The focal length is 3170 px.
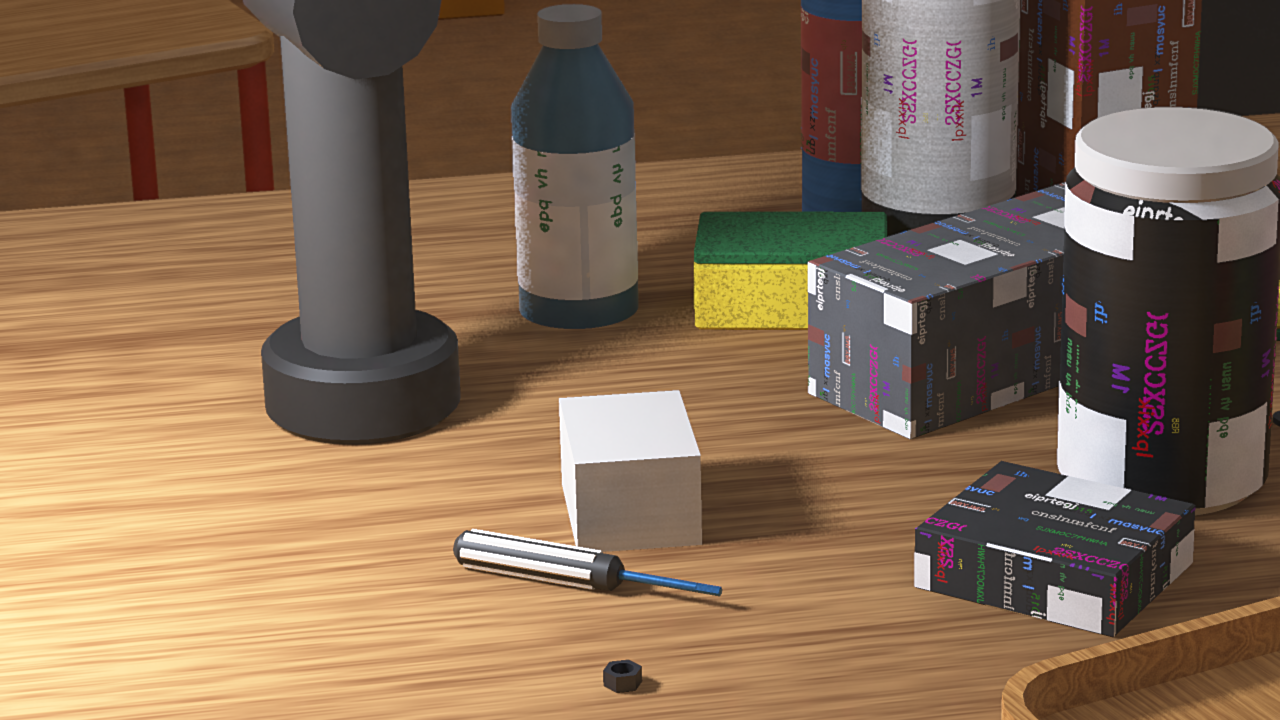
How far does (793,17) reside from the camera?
4718 millimetres

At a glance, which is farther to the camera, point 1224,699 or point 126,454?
point 126,454

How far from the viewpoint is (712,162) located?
173.7 centimetres

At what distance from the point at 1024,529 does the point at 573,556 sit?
0.582 feet

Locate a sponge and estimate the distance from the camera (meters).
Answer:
[768,263], 1.492 meters

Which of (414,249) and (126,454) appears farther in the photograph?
(414,249)

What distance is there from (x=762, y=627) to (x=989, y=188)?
38.6 cm

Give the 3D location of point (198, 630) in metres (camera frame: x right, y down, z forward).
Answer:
(-0.172, 0.105, 1.230)

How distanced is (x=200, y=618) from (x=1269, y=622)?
411 millimetres

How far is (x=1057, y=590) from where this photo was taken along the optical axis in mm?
1213

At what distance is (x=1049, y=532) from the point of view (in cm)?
123.2

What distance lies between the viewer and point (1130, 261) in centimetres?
126.3

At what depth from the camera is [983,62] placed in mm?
1509

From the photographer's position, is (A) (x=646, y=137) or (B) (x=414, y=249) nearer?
(B) (x=414, y=249)

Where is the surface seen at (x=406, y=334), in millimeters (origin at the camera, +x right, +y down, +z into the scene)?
(-103, -11, 1403)

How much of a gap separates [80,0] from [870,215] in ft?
5.961

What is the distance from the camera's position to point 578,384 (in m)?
1.450

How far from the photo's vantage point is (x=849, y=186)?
5.286 ft

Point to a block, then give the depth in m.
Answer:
(630,471), 1.275 m
